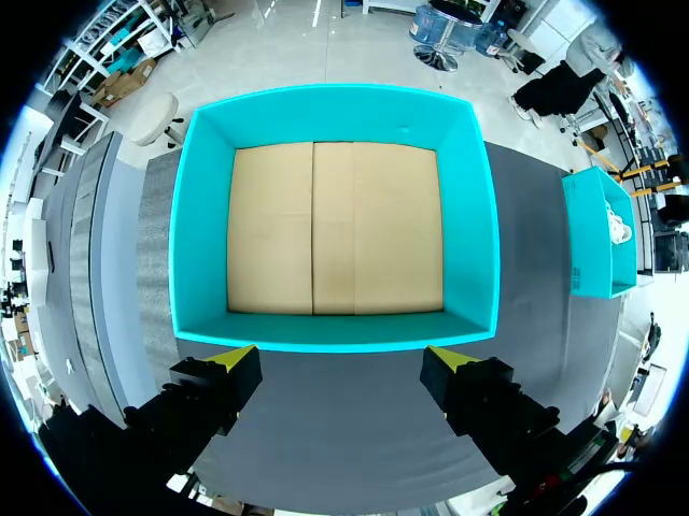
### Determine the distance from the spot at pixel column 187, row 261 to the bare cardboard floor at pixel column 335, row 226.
~22 cm

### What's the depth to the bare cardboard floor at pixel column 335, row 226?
The bare cardboard floor at pixel column 335, row 226 sits about 34 cm away.

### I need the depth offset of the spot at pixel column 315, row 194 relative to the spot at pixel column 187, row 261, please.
Roughly 11 cm.

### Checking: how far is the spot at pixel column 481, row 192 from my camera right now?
22 cm or so.

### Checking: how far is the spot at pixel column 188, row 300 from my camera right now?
Maybe 23 cm.

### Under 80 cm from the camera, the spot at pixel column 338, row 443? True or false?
true

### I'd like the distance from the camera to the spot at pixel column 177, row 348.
34 cm or so.

